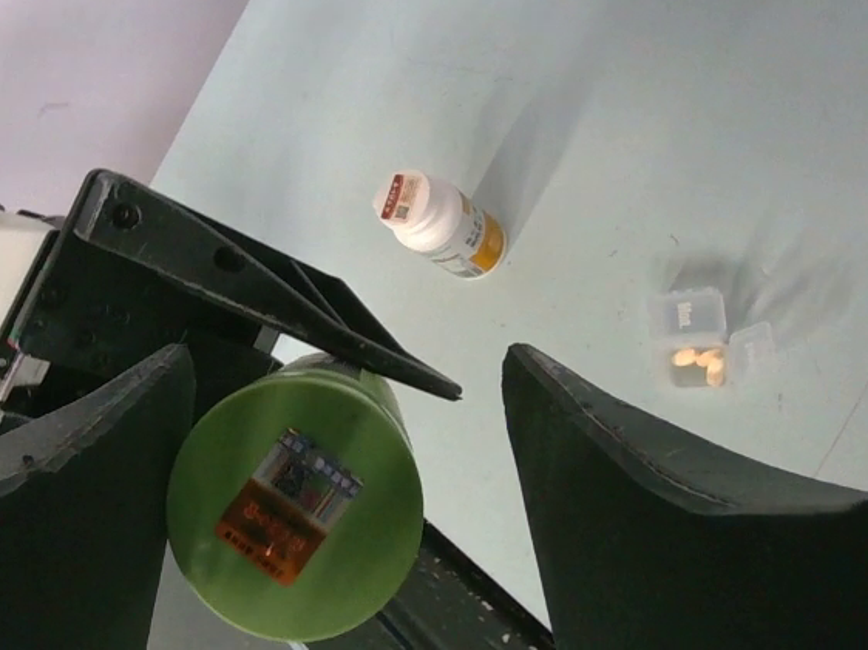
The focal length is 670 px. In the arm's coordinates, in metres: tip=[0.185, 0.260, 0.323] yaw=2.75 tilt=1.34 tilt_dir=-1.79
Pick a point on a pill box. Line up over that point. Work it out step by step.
Pill box: at (703, 341)
Going straight down, the gripper lands at: (674, 477)
Error right in the picture ≈ 0.029 m
Error up in the picture ≈ 0.074 m
Picture right, in the arm's axes = (cos(yaw), sin(yaw)) = (cos(2.75), sin(2.75)) = (-0.924, 0.382)
Picture up, in the arm's axes = (-sin(yaw), cos(yaw)) = (-0.382, -0.924)
Move = error right · picture right + error up · picture up = 0.029 · (-0.924, 0.382) + 0.074 · (-0.382, -0.924) = (-0.055, -0.057) m
Goal = tip + move = (0.185, 0.260) + (-0.055, -0.057) = (0.130, 0.203) m
Length of the move = √((-0.055)² + (-0.057)²) = 0.079 m
Lined up before the move (within 0.02 m)? 0.079 ≥ 0.02, so no
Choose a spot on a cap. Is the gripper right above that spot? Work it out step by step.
Cap: at (294, 504)
Going straight down, the gripper lands at: (674, 477)
Error right in the picture ≈ 0.000 m
Error up in the picture ≈ -0.032 m
Picture right, in the arm's axes = (cos(yaw), sin(yaw)) = (cos(2.75), sin(2.75)) = (-0.924, 0.382)
Picture up, in the arm's axes = (-sin(yaw), cos(yaw)) = (-0.382, -0.924)
Move = error right · picture right + error up · picture up = 0.000 · (-0.924, 0.382) + (-0.032) · (-0.382, -0.924) = (0.012, 0.030) m
Goal = tip + move = (0.185, 0.260) + (0.012, 0.030) = (0.197, 0.290) m
Length of the move = √(0.012² + 0.030²) = 0.032 m
Lined up (within 0.02 m)? 0.032 ≥ 0.02, so no
